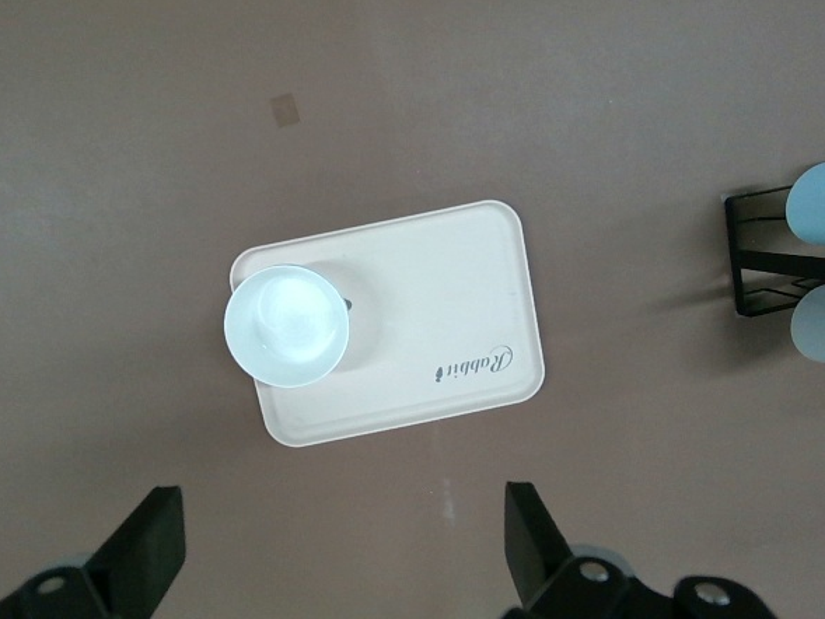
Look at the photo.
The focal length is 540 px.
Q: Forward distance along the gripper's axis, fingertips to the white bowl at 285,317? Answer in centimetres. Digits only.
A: 39.4
